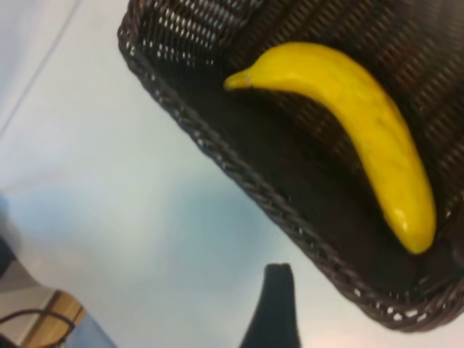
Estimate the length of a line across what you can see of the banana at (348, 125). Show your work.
Real span ≈ 15.6 cm
Endpoints: (265, 52), (433, 201)
Span in pixels = √((433 − 265)² + (201 − 52)²) = 225 px
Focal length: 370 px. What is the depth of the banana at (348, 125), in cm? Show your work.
Distance = focal length × real span ÷ span in pixels = 370 × 15.6 ÷ 225 = 25.7 cm
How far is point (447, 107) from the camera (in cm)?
25.9
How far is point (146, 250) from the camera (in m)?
0.34
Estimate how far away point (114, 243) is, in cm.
35.3
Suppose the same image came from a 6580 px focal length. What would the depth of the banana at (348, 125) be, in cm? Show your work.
Distance = focal length × real span ÷ span in pixels = 6580 × 15.6 ÷ 225 = 456.2 cm
